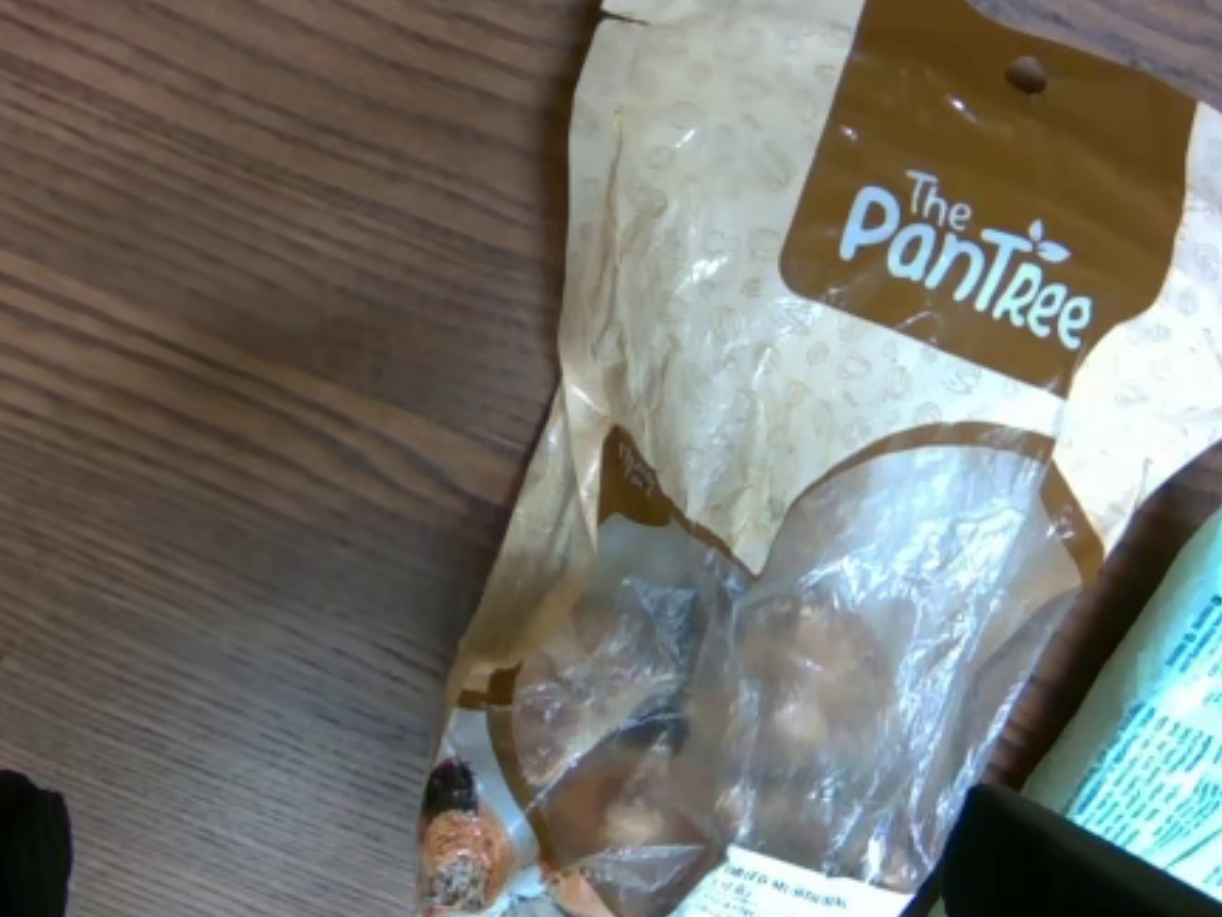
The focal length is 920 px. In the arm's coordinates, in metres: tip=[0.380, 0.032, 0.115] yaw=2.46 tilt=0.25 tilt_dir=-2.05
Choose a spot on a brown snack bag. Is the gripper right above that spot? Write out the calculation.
Brown snack bag: at (949, 264)
Spot straight below the gripper: (511, 550)
Offset right in the picture: about 0.076 m
Offset up in the picture: about 0.060 m
Picture right, in the arm's axes = (cos(yaw), sin(yaw)) = (cos(2.46), sin(2.46)) = (-0.777, 0.630)
Picture up, in the arm's axes = (-sin(yaw), cos(yaw)) = (-0.630, -0.777)
Move = offset right * picture right + offset up * picture up = 0.076 * (-0.777, 0.630) + 0.060 * (-0.630, -0.777) = (-0.097, 0.001) m
Goal = tip + move = (0.380, 0.032) + (-0.097, 0.001) = (0.283, 0.033) m
Distance to move = sqrt((-0.097)^2 + 0.001^2) = 0.097 m
Lined up (within 0.02 m)? 0.097 >= 0.02, so no
